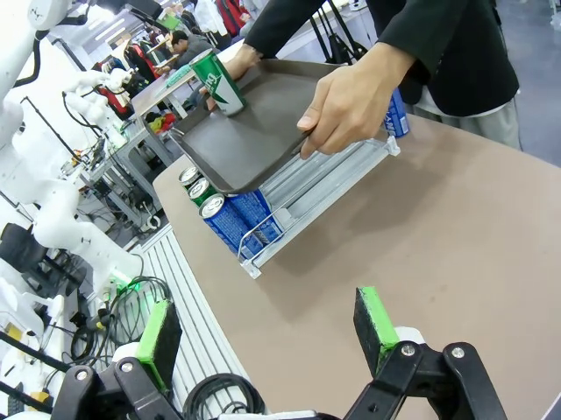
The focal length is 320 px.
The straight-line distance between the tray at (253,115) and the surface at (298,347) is 42 cm.
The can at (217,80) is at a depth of 57 cm.
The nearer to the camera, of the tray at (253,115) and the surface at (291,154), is the surface at (291,154).
